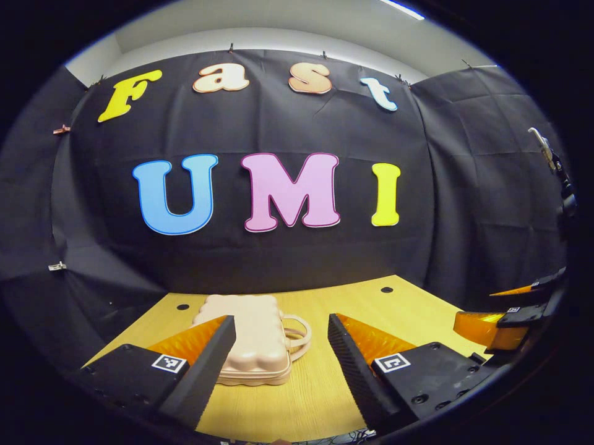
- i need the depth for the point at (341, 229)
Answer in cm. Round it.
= 76
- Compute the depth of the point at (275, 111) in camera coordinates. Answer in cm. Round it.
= 62
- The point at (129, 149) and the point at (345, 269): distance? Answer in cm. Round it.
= 105
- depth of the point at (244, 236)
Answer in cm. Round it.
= 68
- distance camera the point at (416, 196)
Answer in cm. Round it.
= 82
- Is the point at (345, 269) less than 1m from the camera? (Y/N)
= Y
